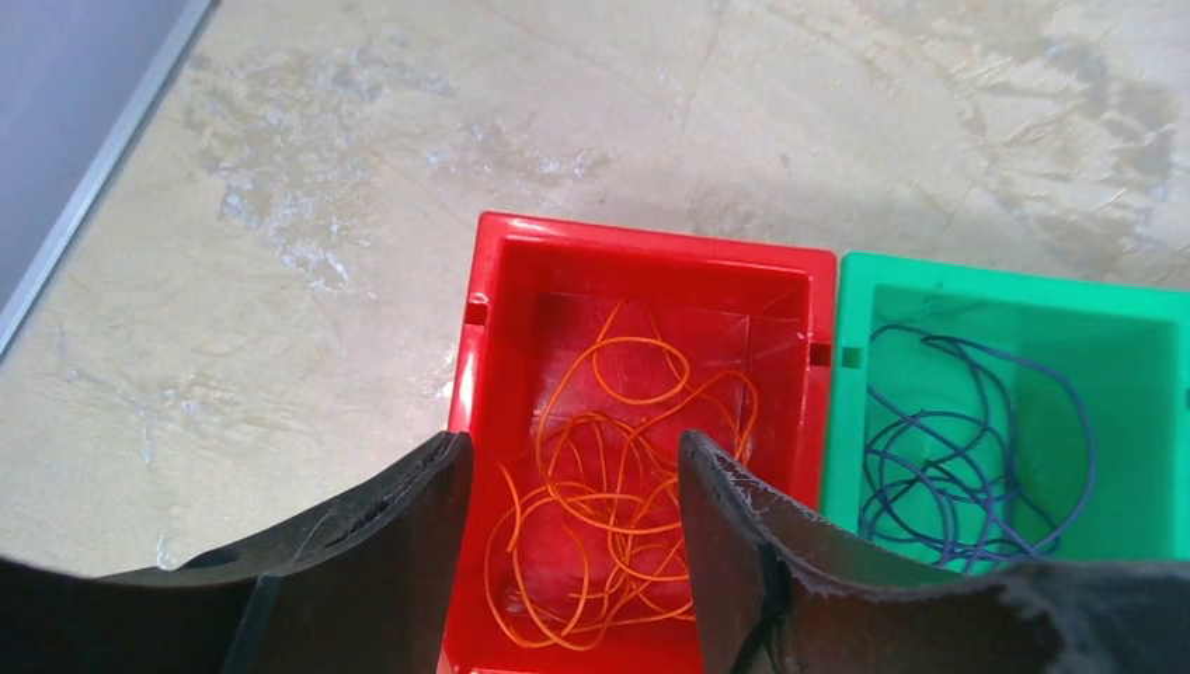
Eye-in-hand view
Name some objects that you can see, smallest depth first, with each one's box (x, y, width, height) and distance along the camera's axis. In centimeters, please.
- green plastic bin: [822, 253, 368, 307]; 20.8 cm
- red plastic bin: [443, 213, 395, 461]; 26.4 cm

